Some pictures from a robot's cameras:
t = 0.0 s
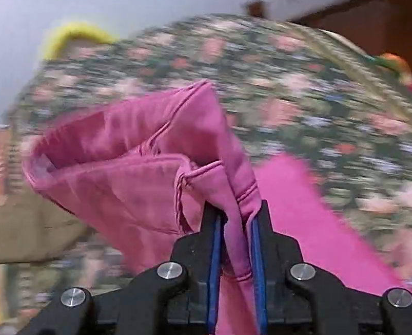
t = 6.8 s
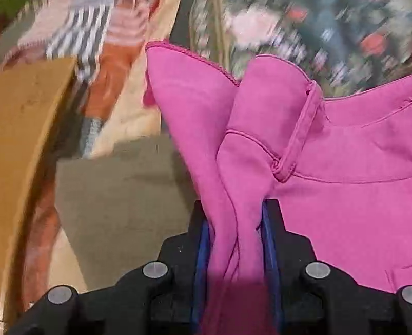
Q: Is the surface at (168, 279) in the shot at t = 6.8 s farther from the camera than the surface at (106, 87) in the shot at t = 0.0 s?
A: no
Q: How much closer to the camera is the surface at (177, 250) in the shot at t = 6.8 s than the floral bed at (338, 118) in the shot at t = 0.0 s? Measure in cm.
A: 31.3cm
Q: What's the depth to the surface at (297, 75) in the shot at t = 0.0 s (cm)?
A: 48.2cm
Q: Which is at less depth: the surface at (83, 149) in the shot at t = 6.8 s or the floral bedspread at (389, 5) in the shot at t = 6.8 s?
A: the floral bedspread at (389, 5) in the shot at t = 6.8 s
